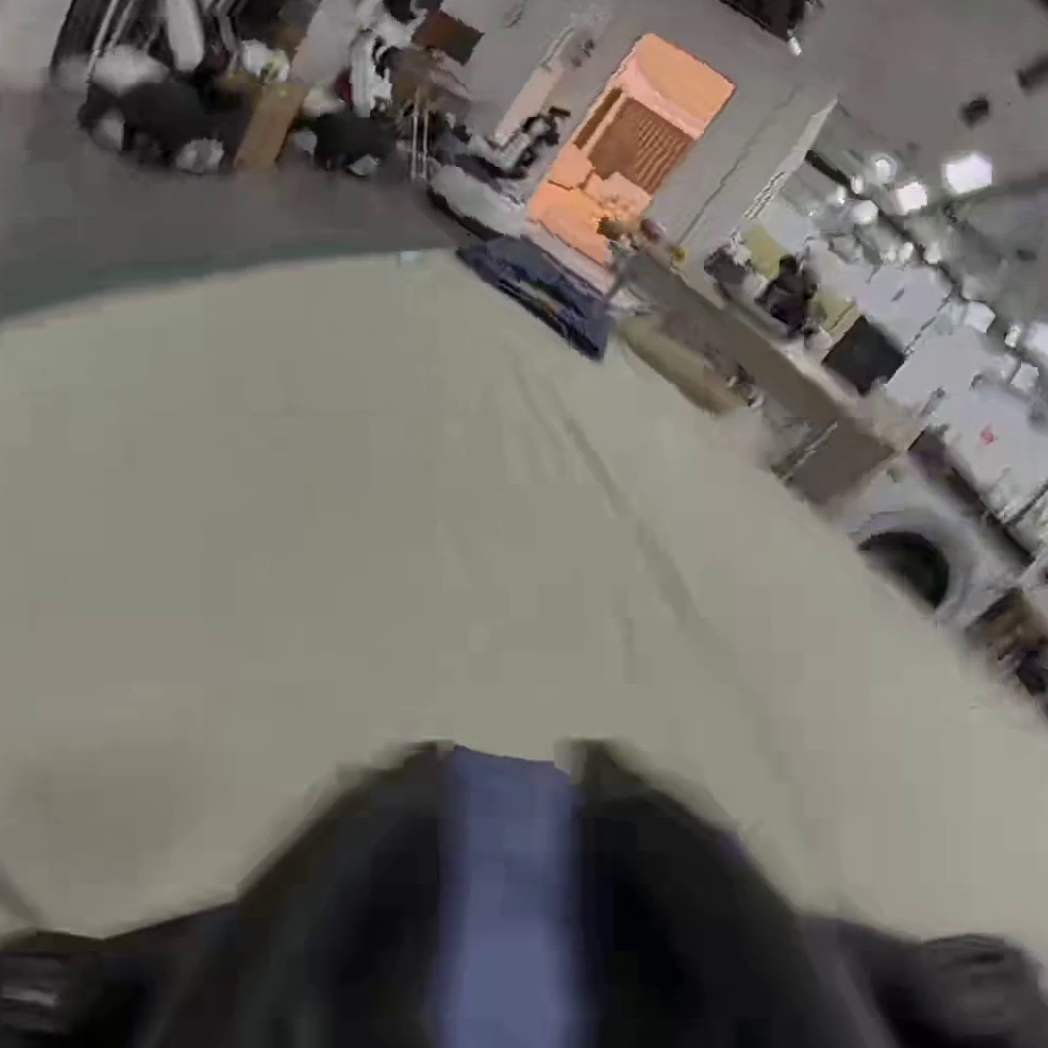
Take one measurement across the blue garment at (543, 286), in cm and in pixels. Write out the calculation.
True size ≈ 26.1 cm
Endpoints: (483, 242), (608, 335)
Apparent size = √((608 - 483)² + (335 - 242)²) = 156 px
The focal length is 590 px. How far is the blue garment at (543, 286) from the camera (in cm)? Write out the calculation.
Depth = focal length · true size / apparent size = 590 · 26.1 / 156 = 98.7 cm
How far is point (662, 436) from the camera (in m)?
0.808
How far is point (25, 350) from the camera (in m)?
0.296
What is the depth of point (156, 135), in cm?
172.5
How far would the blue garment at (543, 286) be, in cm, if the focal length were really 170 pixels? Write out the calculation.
Depth = focal length · true size / apparent size = 170 · 26.1 / 156 = 28.4 cm
